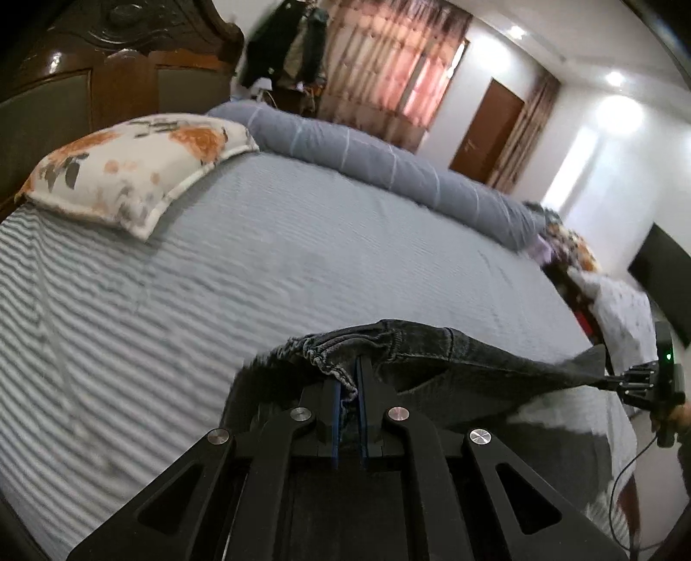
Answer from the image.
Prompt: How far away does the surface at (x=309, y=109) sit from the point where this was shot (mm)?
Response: 2168

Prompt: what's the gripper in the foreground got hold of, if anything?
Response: It's holding the waistband of a dark denim garment, probably jeans.

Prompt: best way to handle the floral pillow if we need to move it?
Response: grip an edge or corner and lift gently

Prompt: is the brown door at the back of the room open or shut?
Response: looks shut

